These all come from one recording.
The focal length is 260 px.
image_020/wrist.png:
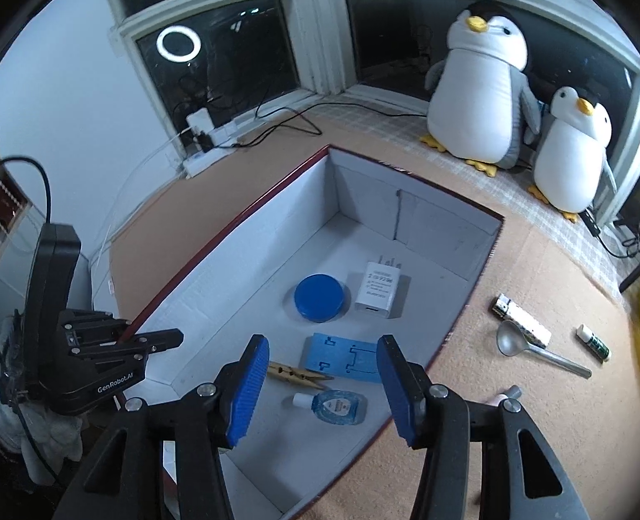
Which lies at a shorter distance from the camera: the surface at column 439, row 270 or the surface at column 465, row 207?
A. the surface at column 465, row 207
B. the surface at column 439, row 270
A.
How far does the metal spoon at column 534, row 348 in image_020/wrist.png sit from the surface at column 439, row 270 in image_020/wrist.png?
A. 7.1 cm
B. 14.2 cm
B.
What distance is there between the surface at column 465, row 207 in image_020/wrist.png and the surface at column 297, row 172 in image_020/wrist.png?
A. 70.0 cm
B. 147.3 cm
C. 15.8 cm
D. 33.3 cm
C.
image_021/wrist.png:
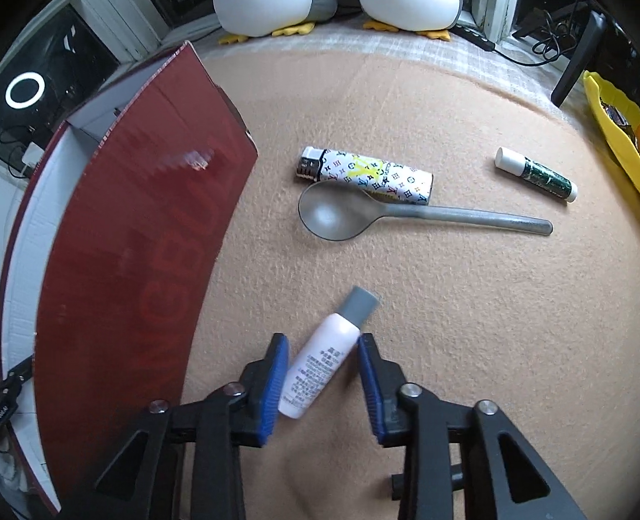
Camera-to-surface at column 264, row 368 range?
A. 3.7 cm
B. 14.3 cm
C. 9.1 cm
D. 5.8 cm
C.
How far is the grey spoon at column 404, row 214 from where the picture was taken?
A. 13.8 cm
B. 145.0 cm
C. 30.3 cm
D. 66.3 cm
A.
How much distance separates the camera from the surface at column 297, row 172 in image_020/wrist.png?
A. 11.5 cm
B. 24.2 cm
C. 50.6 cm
B.
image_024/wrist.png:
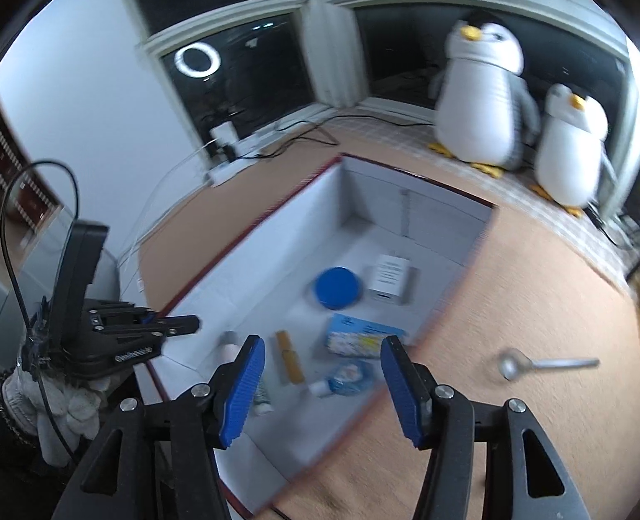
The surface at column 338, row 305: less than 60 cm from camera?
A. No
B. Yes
B.
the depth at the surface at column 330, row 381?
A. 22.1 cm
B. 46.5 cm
A.
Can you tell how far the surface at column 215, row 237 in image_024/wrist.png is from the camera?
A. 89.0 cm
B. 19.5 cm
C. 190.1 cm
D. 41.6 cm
D.
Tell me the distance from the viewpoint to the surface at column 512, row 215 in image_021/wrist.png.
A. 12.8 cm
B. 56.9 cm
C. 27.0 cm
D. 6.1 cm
A.
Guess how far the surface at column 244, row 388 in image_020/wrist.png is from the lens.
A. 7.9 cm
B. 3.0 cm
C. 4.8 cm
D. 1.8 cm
A.
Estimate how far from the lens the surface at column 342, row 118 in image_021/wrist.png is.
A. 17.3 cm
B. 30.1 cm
A.
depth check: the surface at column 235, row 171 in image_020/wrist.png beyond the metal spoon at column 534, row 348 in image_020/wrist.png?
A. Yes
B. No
A.
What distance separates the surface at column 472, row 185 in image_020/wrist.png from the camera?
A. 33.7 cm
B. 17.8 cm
A.
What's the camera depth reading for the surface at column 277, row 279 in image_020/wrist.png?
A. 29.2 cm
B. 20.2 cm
A.
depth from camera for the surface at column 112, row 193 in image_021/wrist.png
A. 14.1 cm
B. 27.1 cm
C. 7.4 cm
C.
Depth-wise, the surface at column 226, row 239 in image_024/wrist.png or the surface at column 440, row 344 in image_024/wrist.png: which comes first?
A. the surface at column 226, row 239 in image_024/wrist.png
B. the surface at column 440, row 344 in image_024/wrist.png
B.
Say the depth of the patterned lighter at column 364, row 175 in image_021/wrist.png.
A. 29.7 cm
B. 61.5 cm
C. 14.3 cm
C.
